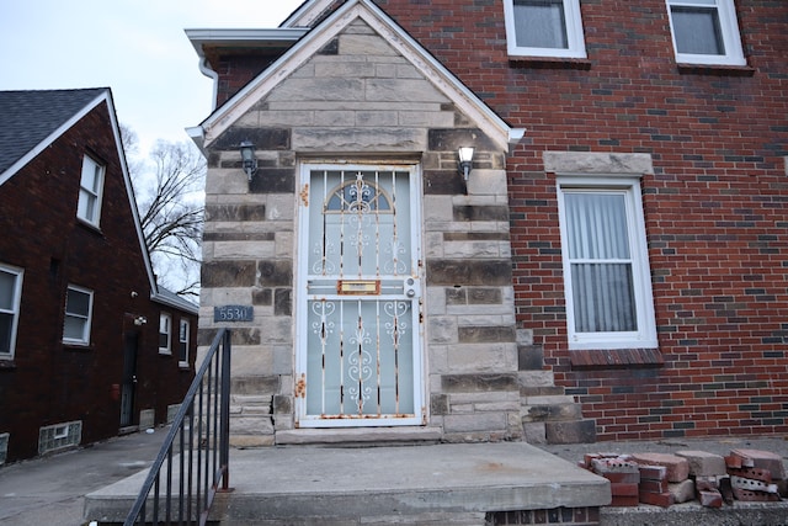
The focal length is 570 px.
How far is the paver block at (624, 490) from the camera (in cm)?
335.2
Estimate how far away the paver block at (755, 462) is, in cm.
354.7
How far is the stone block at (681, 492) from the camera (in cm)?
344.3
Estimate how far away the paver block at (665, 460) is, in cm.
349.6
